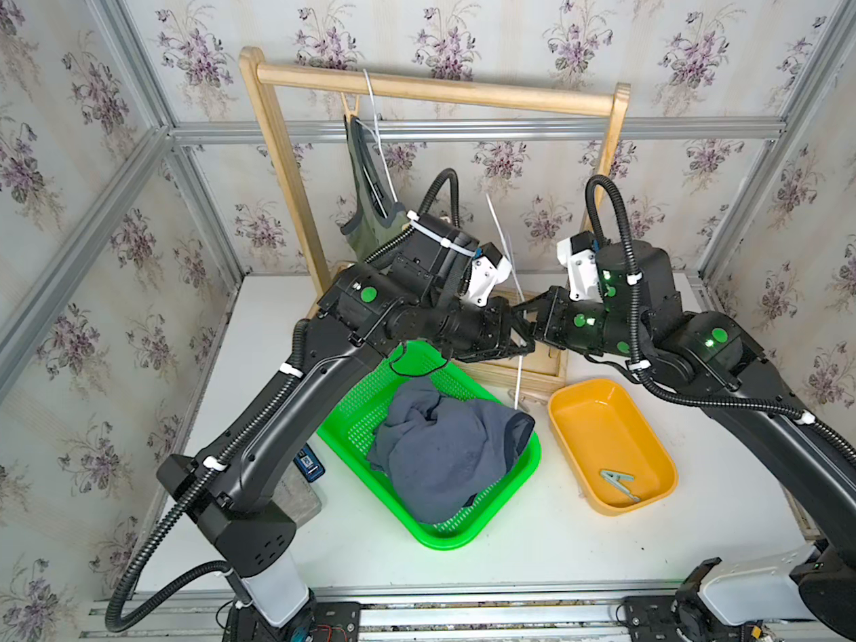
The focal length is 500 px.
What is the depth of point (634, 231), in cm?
120.5
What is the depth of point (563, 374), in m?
0.997
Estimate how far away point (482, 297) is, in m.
0.587
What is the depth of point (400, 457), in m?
0.820
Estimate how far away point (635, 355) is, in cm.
48.5
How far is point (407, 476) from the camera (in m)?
0.819
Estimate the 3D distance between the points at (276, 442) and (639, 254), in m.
0.379
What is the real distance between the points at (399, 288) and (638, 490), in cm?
65.0
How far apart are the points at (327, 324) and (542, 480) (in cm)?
60.2
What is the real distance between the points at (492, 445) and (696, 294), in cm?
71.0
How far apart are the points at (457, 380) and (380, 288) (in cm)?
50.3
